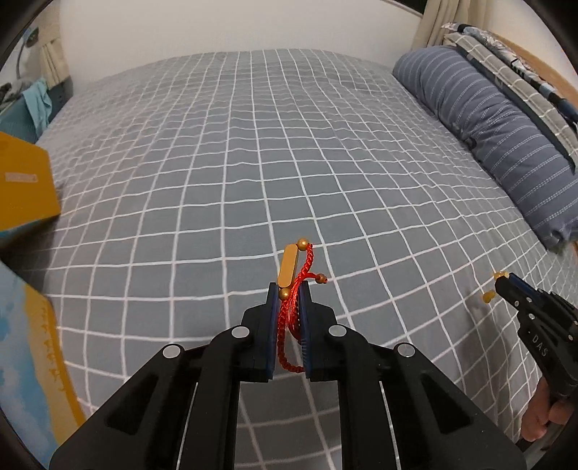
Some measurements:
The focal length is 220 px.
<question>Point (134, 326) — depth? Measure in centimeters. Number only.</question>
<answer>14.6</answer>
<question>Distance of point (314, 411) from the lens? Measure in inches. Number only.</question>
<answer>4.9</answer>
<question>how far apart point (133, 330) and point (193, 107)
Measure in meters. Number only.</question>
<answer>0.469</answer>
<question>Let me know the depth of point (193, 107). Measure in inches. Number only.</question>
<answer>16.2</answer>
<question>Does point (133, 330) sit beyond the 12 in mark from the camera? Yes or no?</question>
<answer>No.</answer>
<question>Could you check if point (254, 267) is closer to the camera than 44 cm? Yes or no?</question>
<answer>Yes.</answer>
